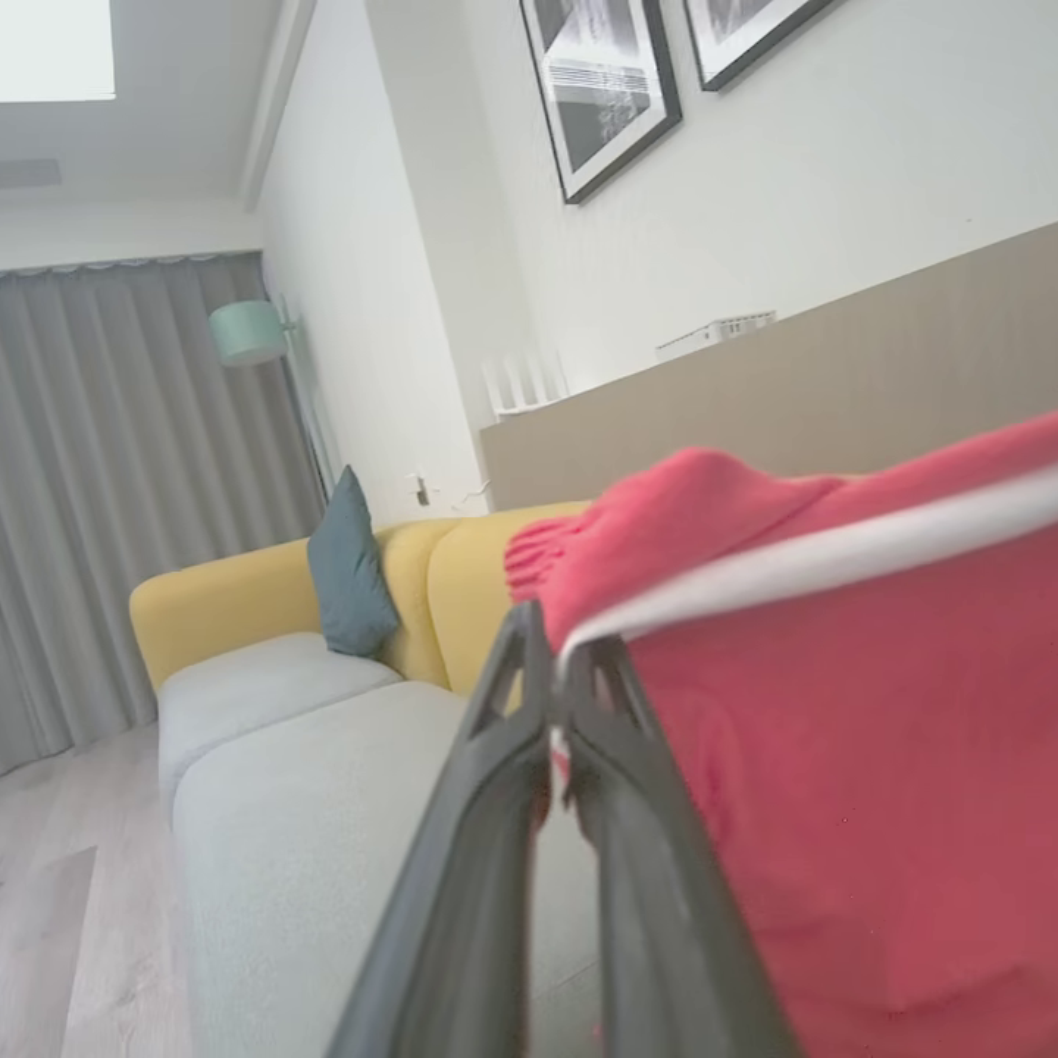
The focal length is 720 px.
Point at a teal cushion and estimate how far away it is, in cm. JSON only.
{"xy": [348, 566], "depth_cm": 189.4}
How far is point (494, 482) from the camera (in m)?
1.953
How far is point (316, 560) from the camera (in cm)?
209.8
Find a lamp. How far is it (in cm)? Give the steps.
Position in the image: (252, 332)
Edge pixels: (213, 340), (284, 326)
Size in pixels = √((284 − 213)² + (340 − 326)²) = 72 px
Actual size ≈ 29.4 cm
Depth = focal length × actual size ÷ size in pixels = 720 × 29.4 ÷ 72 = 294.0 cm
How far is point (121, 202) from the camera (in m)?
3.264
